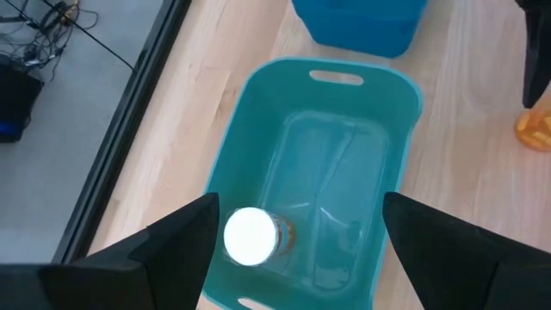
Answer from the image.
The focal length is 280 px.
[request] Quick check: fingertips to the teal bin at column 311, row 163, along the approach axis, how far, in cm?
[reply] 17.1 cm
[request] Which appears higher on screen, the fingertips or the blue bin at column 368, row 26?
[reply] the blue bin at column 368, row 26
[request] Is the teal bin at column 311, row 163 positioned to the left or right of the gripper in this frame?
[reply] right
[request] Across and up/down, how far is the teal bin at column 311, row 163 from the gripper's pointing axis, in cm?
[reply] right: 2.4 cm and down: 4.8 cm
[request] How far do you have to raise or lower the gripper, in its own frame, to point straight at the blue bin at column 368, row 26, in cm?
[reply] up: 8.2 cm
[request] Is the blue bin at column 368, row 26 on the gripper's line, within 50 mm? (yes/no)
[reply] no
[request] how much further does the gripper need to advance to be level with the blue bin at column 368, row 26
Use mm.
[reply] 183 mm
